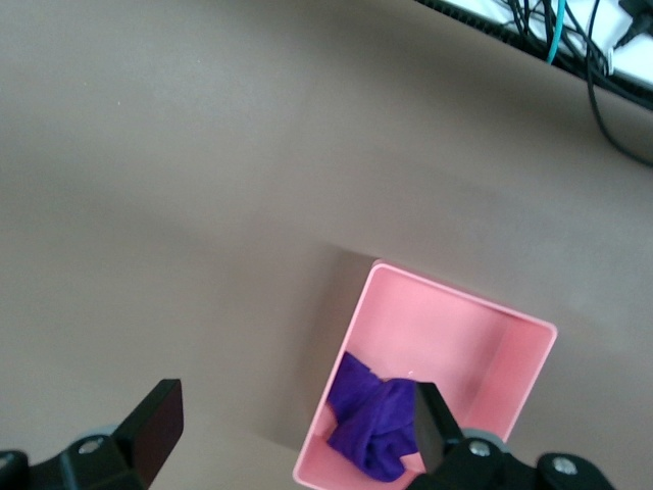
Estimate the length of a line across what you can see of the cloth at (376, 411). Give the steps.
Actual span ≈ 12.9 cm
Edges: (355, 463), (390, 380)
Span in pixels = sqrt((390 - 355)^2 + (463 - 380)^2) = 90 px
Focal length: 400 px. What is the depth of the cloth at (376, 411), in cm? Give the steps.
Depth = focal length * actual span / span in pixels = 400 * 12.9 / 90 = 57.3 cm
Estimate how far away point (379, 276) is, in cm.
58.4
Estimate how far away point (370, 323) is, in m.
0.595
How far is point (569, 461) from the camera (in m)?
0.096
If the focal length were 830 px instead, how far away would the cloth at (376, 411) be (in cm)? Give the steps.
Depth = focal length * actual span / span in pixels = 830 * 12.9 / 90 = 119.0 cm
